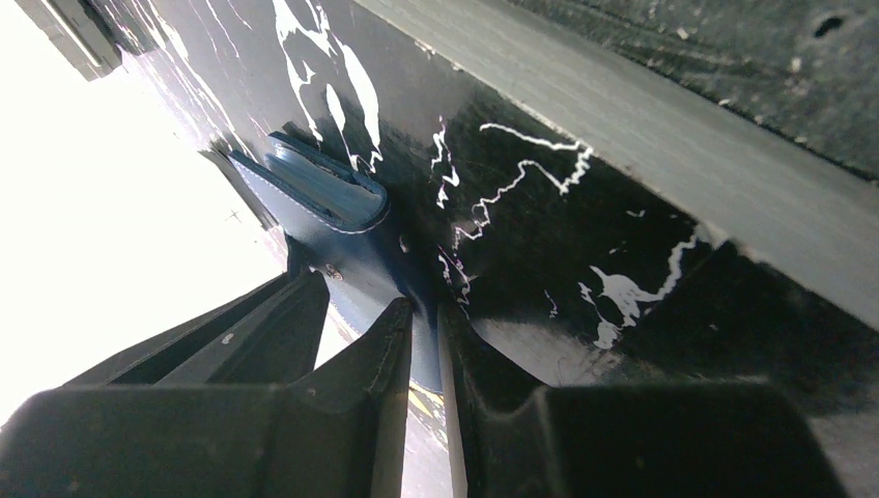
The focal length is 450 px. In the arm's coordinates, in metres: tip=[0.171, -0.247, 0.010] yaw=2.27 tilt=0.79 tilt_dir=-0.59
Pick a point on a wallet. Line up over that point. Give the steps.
Wallet: pixel (328, 204)
Spot straight below the gripper: (432, 299)
Gap right in the picture: about -0.031 m
Gap up in the picture: about 0.034 m
Picture right, in the arm's axes = (cos(yaw), sin(yaw)) = (cos(2.27), sin(2.27)) = (-0.644, 0.765)
Picture up, in the arm's axes = (-sin(yaw), cos(yaw)) = (-0.765, -0.644)
Move = gap right * picture right + gap up * picture up = -0.031 * (-0.644, 0.765) + 0.034 * (-0.765, -0.644) = (-0.006, -0.046) m
New position = tip + move = (0.171, -0.247) + (-0.006, -0.046) = (0.165, -0.293) m
Length of the move = sqrt((-0.006)^2 + (-0.046)^2) = 0.046 m
Lined up to begin with (within 0.02 m)? 0.046 >= 0.02, so no
